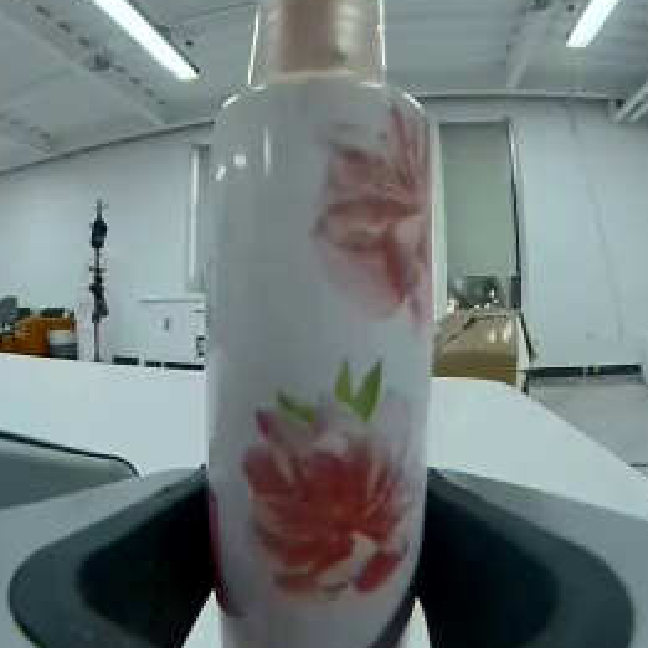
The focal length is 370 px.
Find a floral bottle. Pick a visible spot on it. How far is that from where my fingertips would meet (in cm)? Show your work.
Where the fingertips would meet: pixel (292, 461), depth ≈ 10.7 cm
Floral bottle: pixel (314, 470), depth ≈ 6.3 cm
Forward = object depth − fingertip depth = 6.3 − 10.7 = -4.4 cm
Right of the fingertips ≈ 0.7 cm
Down from the fingertips ≈ -2.0 cm
Distance = √(forward² + right² + down²) = √((-4.4)² + 0.7² + (-2.0)²) = 4.9 cm
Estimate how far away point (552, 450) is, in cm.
41.2
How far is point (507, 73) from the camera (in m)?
2.996
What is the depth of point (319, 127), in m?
0.064
